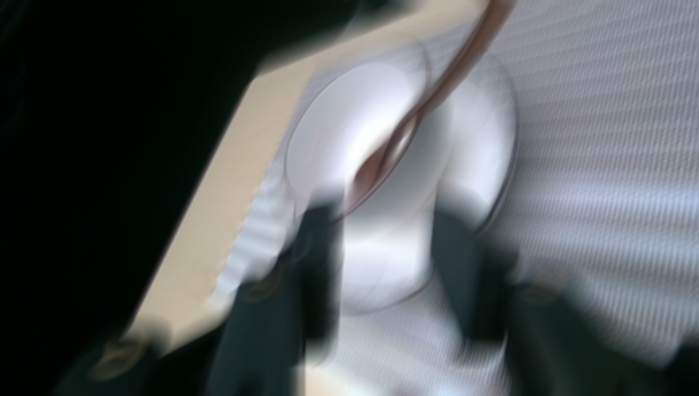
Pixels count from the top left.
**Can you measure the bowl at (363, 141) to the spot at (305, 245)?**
approx. 7.3 inches

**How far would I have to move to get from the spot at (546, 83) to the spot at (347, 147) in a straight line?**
approx. 5.3 inches

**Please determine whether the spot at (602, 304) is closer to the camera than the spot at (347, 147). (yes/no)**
yes

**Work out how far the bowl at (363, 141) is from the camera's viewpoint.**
approx. 10.0 inches

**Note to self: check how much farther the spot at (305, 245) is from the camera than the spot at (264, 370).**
approx. 1.1 inches

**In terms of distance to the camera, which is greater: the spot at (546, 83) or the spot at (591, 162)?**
the spot at (546, 83)

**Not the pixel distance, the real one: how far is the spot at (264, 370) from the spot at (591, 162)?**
approx. 7.8 inches

